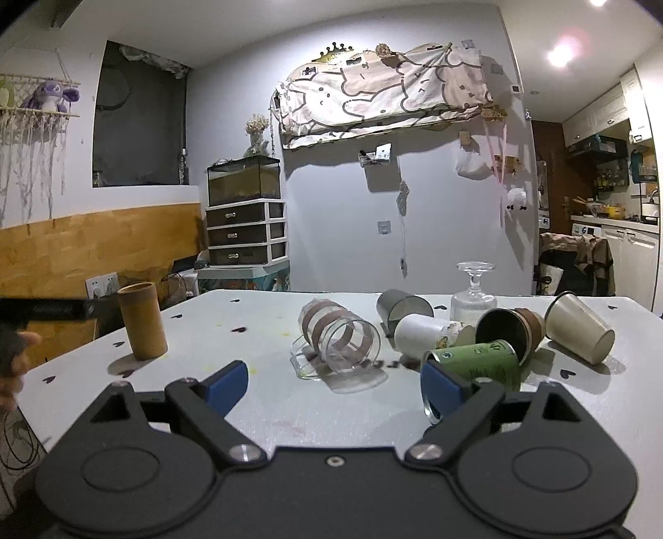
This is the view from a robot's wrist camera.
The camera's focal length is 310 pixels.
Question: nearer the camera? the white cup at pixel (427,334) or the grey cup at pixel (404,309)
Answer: the white cup

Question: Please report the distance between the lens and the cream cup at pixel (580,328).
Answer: 0.32 meters

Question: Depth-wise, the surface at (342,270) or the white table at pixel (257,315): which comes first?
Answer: the white table at pixel (257,315)

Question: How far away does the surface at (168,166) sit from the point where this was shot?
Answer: 1.39 meters

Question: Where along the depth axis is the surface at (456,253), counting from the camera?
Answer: 1.21 meters

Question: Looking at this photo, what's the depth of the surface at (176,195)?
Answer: 1.40 meters

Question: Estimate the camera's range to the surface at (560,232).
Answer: 2.59 meters

